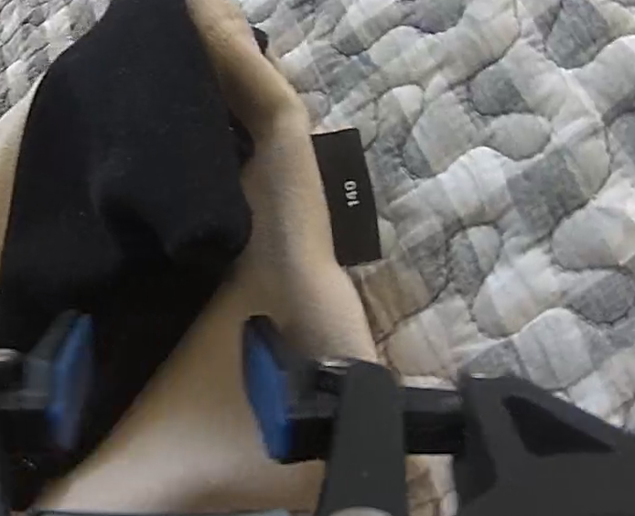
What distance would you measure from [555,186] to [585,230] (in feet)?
0.05

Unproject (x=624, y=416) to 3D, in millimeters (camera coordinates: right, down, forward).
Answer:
(70, 37, 139)

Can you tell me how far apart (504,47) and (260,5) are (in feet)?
0.30

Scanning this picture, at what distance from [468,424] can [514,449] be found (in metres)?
0.01

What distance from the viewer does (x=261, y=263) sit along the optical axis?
0.528 ft

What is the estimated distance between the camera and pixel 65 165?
16.9cm

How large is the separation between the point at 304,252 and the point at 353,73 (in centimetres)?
7.0

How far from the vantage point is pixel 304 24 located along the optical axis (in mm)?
216

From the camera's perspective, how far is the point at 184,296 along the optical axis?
0.17 m

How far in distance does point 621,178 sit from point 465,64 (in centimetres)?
5.7

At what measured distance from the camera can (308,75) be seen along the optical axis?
0.21 metres

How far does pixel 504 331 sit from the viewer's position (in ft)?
0.54

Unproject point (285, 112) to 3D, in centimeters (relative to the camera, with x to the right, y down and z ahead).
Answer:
(-0.8, -3.7, 17.4)

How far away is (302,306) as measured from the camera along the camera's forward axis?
0.503 feet

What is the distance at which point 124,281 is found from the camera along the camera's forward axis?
0.16 meters

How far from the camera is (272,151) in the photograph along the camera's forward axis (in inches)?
6.70

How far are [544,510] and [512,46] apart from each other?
14.4 cm

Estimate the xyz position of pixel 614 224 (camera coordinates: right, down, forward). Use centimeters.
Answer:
(7.2, -0.6, 15.3)
